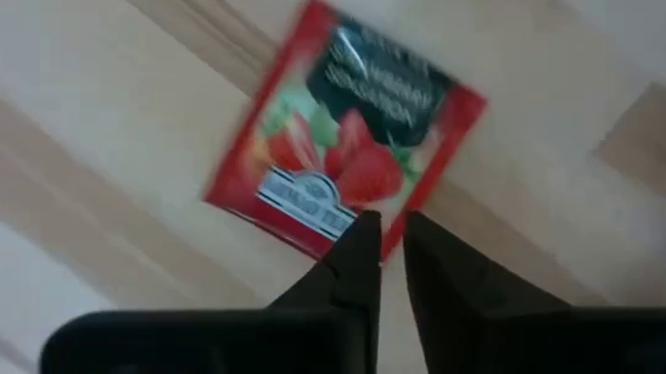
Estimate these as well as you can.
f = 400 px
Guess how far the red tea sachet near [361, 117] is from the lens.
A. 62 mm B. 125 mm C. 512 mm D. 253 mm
B.
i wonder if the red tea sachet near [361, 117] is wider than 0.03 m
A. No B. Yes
B.
